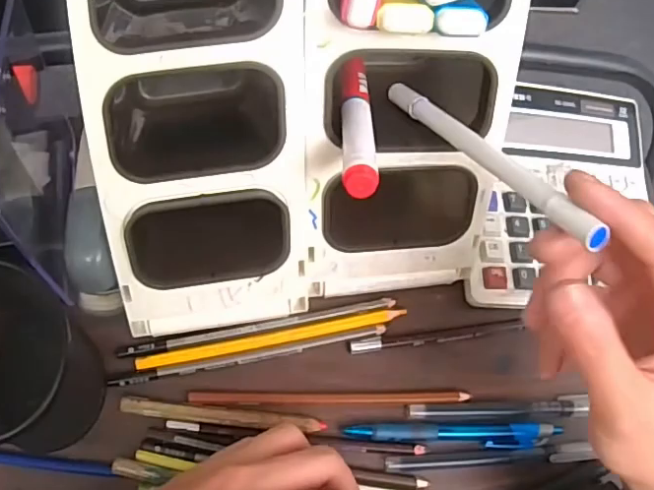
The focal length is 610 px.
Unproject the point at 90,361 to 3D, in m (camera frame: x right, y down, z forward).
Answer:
(-0.140, 0.068, 0.338)

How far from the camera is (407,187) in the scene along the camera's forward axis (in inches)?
15.33

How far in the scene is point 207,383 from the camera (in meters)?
0.343

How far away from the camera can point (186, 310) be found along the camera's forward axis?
334 mm

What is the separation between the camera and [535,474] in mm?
347

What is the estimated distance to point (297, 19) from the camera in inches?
10.33

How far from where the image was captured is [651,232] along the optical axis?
0.211 m

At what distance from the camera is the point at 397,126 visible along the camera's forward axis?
0.319 m

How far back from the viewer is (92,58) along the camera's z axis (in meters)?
0.248

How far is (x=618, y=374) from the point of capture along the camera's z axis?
0.222 metres

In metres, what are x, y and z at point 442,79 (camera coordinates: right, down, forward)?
(0.068, -0.099, 0.350)

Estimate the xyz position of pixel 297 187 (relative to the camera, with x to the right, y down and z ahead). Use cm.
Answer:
(-1.5, -2.9, 31.0)
